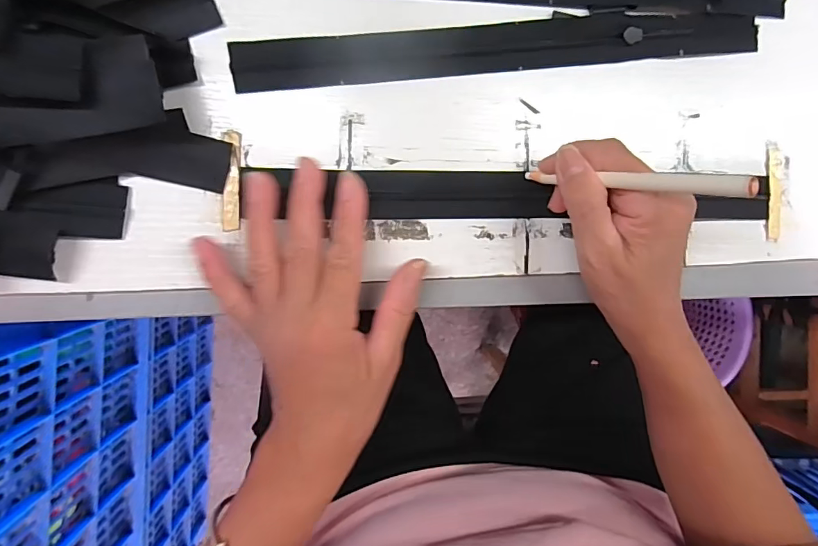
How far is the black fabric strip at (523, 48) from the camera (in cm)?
30.7
